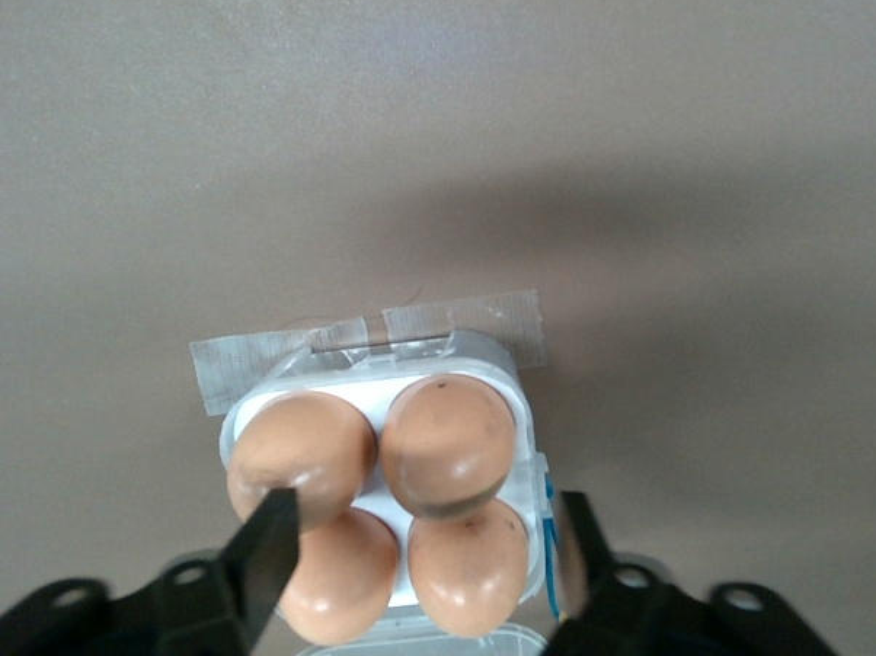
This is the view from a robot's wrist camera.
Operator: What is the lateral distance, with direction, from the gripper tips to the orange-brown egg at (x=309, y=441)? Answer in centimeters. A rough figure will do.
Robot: 4cm left
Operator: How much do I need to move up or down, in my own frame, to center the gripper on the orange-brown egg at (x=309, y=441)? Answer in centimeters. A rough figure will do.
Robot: 2cm up
